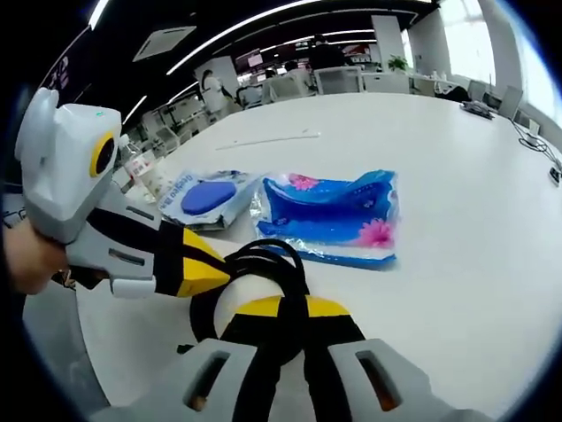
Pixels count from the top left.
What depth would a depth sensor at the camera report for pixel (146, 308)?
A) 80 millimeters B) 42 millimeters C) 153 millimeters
C) 153 millimeters
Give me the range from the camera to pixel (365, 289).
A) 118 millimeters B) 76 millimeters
A) 118 millimeters
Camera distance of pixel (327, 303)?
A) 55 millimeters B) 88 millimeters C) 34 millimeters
B) 88 millimeters
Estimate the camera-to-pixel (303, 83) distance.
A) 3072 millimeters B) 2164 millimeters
B) 2164 millimeters
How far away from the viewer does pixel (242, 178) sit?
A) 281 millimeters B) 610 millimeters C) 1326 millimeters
A) 281 millimeters
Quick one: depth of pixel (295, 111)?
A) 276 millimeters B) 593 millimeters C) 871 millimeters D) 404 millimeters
B) 593 millimeters
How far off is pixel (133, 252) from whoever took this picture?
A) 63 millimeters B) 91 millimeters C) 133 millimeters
B) 91 millimeters
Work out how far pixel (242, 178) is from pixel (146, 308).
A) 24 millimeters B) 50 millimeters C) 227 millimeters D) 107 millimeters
C) 227 millimeters
